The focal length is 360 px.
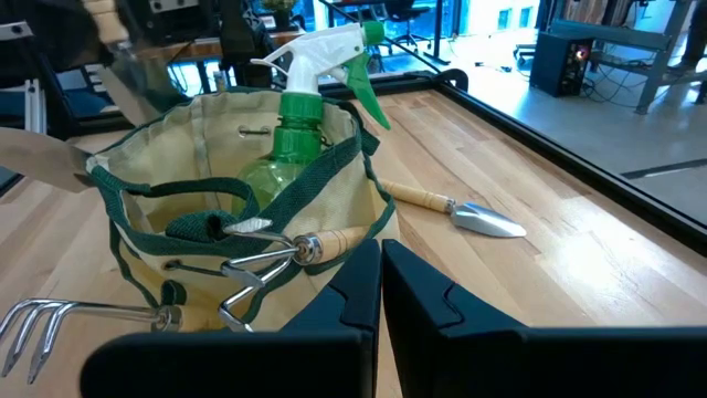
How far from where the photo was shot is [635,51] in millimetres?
2833

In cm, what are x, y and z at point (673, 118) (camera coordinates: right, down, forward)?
(242.9, -59.4, 268.9)

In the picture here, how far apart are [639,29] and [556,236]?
3.275m

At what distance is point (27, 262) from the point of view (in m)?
0.367

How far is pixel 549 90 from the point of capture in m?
3.193

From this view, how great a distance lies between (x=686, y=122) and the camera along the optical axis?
103.22 inches

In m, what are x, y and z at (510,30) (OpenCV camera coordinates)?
(1.869, -1.970, 4.203)

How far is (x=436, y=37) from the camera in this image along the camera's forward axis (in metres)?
4.292

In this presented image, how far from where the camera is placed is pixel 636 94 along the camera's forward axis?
2869 millimetres

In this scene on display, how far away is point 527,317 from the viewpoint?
274 mm

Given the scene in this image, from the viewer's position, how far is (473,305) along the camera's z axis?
6.5cm

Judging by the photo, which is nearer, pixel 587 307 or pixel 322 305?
pixel 322 305

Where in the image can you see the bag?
(238, 210)

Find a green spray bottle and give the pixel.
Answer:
[297,105]

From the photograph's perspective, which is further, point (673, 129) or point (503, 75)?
point (503, 75)

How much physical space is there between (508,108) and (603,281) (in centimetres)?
306.1

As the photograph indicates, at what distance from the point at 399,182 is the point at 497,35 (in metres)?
4.576

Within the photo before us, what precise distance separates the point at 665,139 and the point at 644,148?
0.796ft

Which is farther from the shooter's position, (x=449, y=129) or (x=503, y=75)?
(x=503, y=75)

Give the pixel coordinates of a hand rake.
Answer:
(75, 306)
